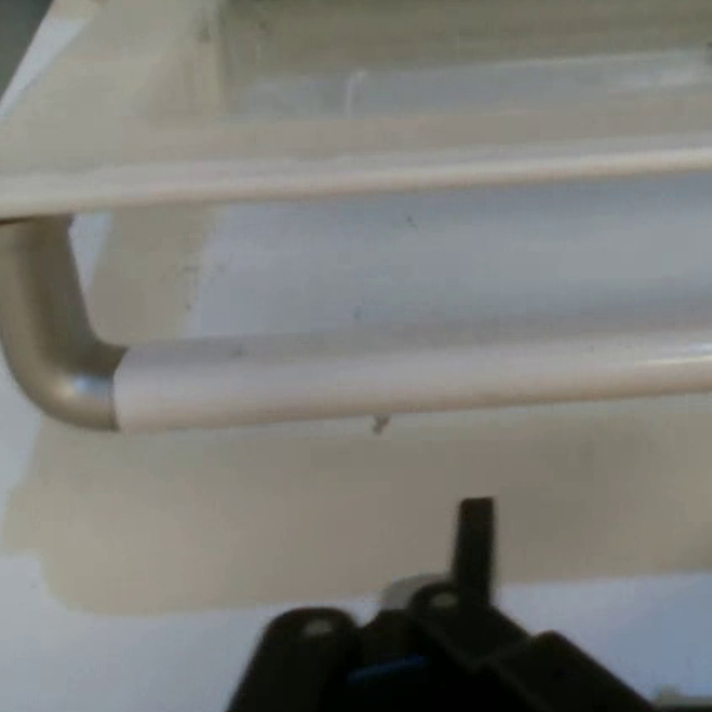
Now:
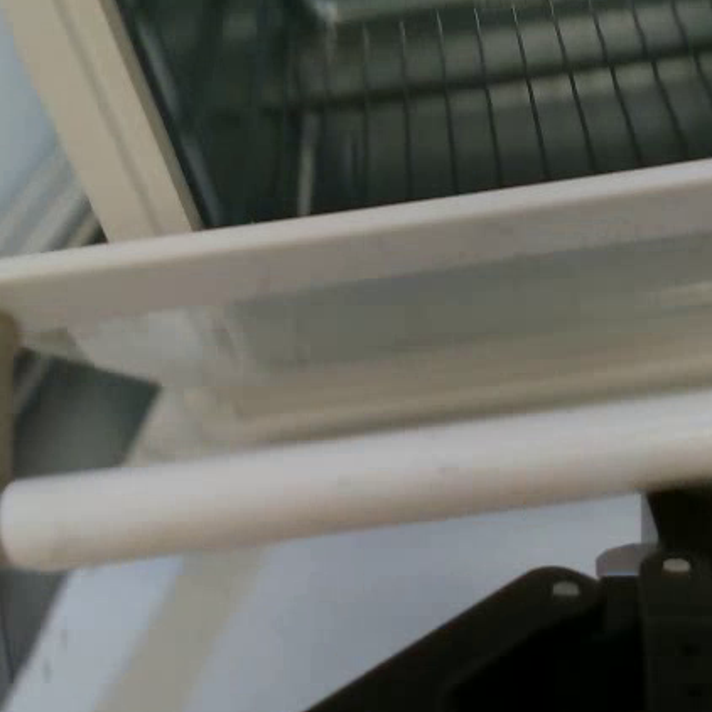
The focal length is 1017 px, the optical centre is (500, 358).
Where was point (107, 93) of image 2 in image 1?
out of view
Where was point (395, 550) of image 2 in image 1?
[349, 106]
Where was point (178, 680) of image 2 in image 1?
[123, 214]
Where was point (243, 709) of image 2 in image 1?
[193, 242]
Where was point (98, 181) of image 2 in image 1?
out of view
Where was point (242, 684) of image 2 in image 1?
[190, 220]
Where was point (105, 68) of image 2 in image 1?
out of view
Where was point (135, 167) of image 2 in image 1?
out of view
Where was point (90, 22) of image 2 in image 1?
out of view
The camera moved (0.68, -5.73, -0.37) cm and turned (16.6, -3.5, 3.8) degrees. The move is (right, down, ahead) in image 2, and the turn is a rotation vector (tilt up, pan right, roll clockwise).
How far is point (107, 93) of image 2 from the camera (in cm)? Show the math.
Match in image 1: out of view, so can't triangulate
Estimated depth: about 33.3 cm
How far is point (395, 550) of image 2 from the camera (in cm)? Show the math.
Match in image 1: (349, 106)
Lens distortion: small
Without the rotation = (349, 106) rotated by (-16.6, 3.5, -3.8) degrees = (409, 414)
Parallax in y = 414 - 550 = -136 px
Pixels from centre = 414 - 358 = 56 px
Depth = (focal length * move down - pixels from centre * move ahead) / parallax = (1017 * (-5.73) - 56 * (-0.37)) / (-136) = (-5827.41 - (-20.72)) / (-136) = -5806.69 / (-136) = 42.7 cm
